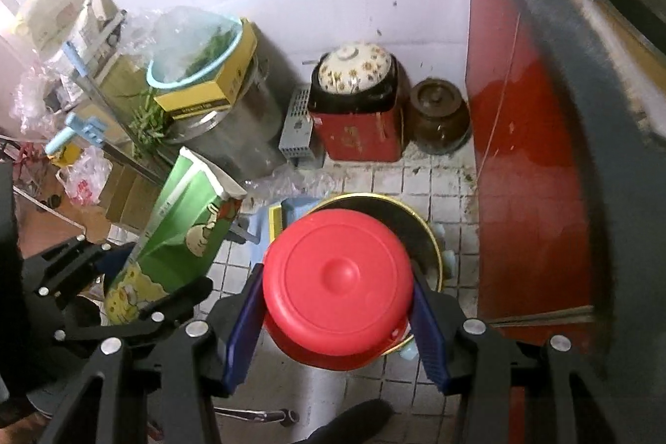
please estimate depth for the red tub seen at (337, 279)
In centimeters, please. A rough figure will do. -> Approximately 9 cm.
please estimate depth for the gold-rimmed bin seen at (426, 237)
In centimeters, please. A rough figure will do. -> Approximately 42 cm.
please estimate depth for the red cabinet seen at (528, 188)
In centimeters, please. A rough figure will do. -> Approximately 37 cm.
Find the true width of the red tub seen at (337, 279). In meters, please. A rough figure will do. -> Around 0.05 m, I'd say.
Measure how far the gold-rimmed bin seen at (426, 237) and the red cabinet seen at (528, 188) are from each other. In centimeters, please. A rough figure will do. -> I'd say 17 cm.
